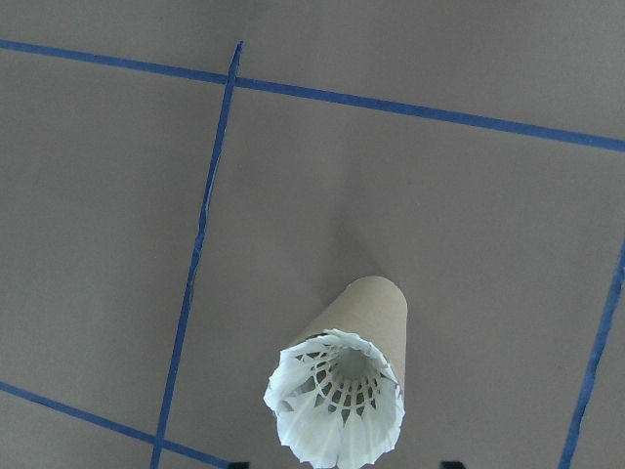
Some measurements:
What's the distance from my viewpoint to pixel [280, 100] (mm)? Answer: 424 millimeters.
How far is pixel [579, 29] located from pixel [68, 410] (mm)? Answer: Roughly 602 millimeters.
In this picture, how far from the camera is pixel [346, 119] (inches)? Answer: Its depth is about 16.3 inches.
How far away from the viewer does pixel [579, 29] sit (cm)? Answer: I'd say 37.8 centimeters.
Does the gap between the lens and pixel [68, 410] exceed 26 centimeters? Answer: Yes
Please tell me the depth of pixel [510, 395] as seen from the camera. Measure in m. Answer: Looks like 0.397 meters.
